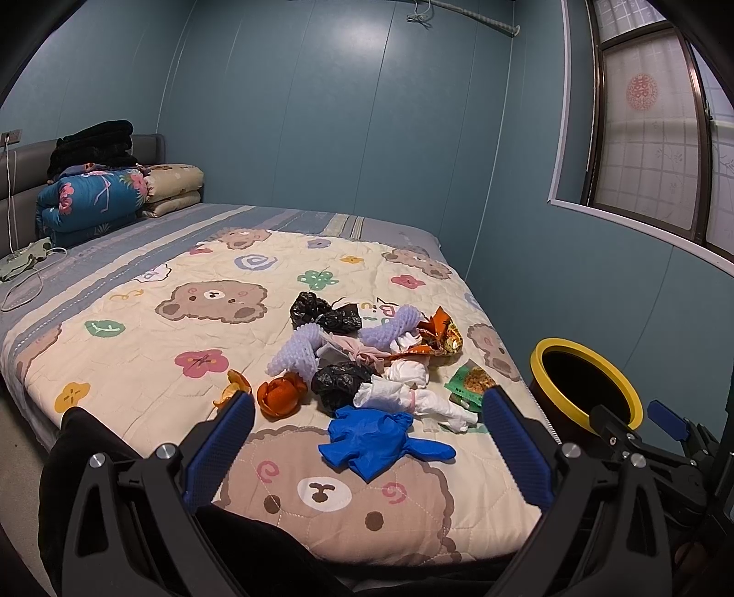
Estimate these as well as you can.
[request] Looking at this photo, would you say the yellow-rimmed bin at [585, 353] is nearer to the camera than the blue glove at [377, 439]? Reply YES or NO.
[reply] NO
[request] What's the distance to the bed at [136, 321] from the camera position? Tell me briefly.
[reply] Depth: 37.6 centimeters.
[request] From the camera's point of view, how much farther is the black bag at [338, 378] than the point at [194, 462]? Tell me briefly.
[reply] by 24.0 centimeters
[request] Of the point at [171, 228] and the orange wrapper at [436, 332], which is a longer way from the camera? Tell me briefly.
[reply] The point at [171, 228] is farther.
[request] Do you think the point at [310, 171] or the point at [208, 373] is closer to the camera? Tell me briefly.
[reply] the point at [208, 373]
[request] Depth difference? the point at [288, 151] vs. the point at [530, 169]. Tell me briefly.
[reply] The point at [288, 151] is 56.8 centimeters farther back.
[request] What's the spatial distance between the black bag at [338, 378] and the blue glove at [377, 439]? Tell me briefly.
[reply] About 8.1 centimeters apart.
